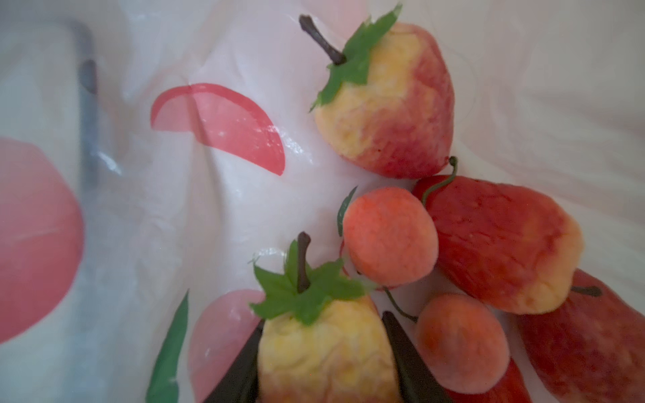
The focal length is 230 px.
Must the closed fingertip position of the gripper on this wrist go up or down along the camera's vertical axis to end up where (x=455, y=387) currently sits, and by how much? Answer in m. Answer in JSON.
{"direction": "down", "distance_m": 0.025}

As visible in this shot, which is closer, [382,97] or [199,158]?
[382,97]

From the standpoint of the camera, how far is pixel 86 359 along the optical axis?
82mm

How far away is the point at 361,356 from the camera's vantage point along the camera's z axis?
65 millimetres

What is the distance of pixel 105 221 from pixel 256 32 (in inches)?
3.94

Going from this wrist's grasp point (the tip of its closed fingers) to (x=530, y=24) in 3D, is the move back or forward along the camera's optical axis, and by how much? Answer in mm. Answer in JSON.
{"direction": "forward", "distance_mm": 73}

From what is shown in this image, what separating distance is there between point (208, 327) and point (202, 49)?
0.118 meters

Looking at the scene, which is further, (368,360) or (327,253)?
(327,253)

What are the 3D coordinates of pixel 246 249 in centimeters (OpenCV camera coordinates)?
(-3.8, 2.3, 10.3)

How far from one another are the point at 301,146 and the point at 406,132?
0.170ft

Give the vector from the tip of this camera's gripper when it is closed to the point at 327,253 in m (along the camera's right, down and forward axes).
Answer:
(0.000, -0.024, 0.018)

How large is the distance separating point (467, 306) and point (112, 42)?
0.605 feet

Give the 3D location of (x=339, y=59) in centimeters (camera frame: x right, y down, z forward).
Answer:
(0.3, -4.5, 8.0)

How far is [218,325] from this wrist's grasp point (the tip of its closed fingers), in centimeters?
4.8

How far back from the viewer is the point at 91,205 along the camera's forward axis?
0.269ft

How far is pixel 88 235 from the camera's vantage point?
81 millimetres

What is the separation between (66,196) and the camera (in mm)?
78

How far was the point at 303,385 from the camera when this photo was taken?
6.2cm

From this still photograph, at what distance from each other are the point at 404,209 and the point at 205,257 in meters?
0.088

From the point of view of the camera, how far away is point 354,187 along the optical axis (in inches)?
4.65

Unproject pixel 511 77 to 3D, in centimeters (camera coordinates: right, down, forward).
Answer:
(12.6, -7.7, 15.7)

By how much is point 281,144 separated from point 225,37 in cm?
5.4

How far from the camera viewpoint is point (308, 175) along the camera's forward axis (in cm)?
11.3

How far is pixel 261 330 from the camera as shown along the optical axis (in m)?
0.079

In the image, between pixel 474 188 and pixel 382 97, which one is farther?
pixel 474 188
